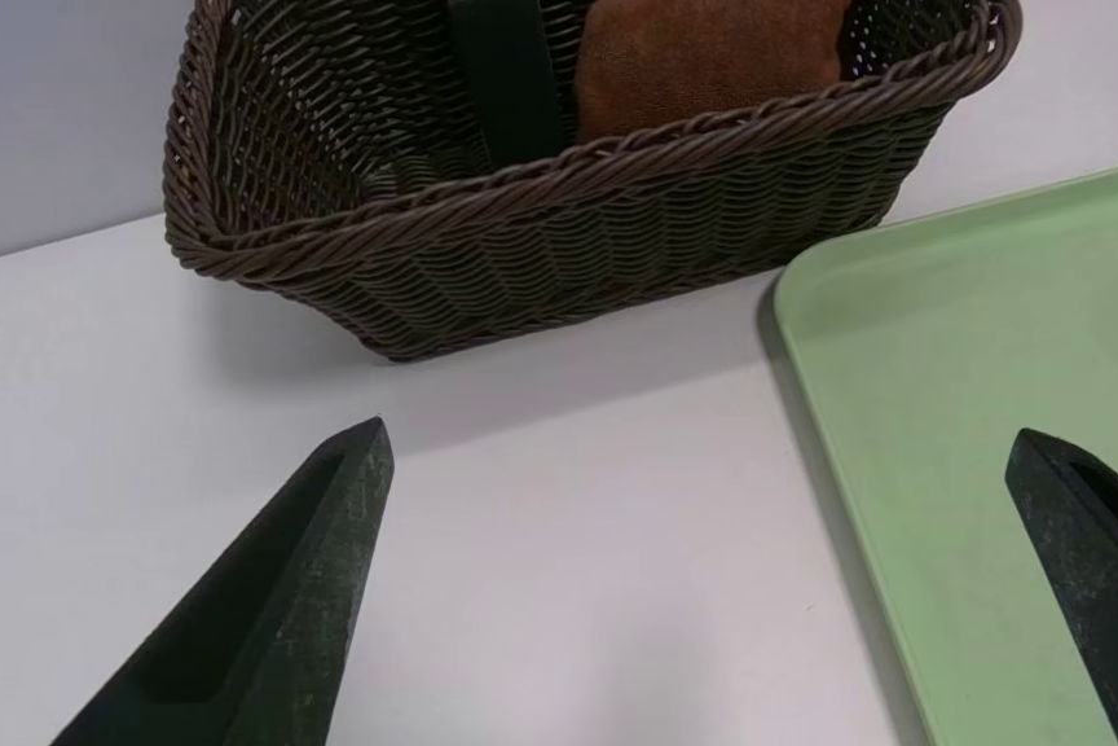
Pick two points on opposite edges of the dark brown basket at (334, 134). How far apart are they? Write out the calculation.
True size ≈ 27.1 cm
Edges: (164, 180), (901, 180)
Apparent size = 901 - 164 = 737 px
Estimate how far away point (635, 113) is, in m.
0.35
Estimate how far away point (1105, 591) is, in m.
0.10
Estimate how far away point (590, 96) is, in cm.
35.3
